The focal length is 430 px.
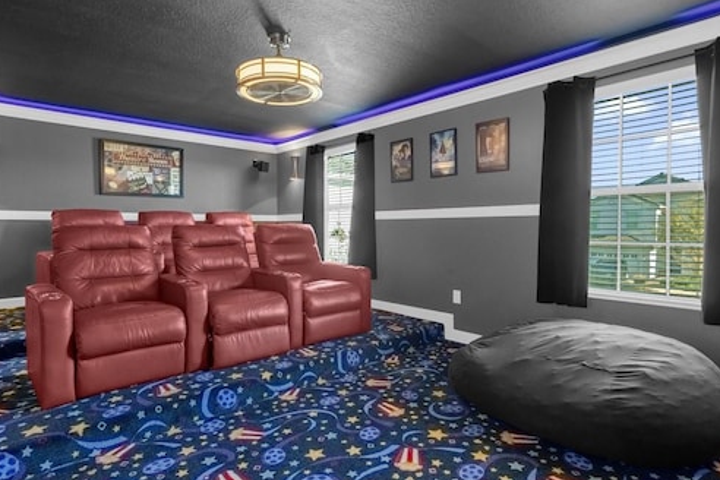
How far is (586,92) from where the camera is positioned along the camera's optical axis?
11.0 ft

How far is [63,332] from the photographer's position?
7.23ft

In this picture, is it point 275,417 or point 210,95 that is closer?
point 275,417

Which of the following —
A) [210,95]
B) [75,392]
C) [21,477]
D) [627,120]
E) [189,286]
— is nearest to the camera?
[21,477]

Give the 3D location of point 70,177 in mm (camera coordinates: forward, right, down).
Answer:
(4951, -3430, -734)

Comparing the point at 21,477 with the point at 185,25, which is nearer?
the point at 21,477

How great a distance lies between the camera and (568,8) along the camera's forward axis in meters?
2.73

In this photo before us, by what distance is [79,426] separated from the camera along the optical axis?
2027 mm

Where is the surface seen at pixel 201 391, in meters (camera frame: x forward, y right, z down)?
(2.46, -0.94, 0.89)

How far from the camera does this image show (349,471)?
6.36 feet

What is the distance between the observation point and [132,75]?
148 inches

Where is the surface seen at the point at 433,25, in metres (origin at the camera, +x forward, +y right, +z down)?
(2.93, 0.49, -1.43)

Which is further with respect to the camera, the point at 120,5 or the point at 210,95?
the point at 210,95

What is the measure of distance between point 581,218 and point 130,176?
5074 millimetres

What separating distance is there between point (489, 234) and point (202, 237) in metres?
2.55

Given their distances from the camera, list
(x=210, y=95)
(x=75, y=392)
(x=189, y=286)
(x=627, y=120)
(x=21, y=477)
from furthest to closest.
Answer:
(x=210, y=95)
(x=627, y=120)
(x=189, y=286)
(x=75, y=392)
(x=21, y=477)

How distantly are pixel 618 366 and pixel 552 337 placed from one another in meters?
0.45

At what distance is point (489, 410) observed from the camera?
2.45 meters

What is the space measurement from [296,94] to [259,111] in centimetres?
203

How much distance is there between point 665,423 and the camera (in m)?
1.92

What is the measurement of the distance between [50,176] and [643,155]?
19.2ft

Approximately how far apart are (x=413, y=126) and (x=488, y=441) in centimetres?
336

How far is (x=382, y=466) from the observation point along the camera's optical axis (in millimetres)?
1997
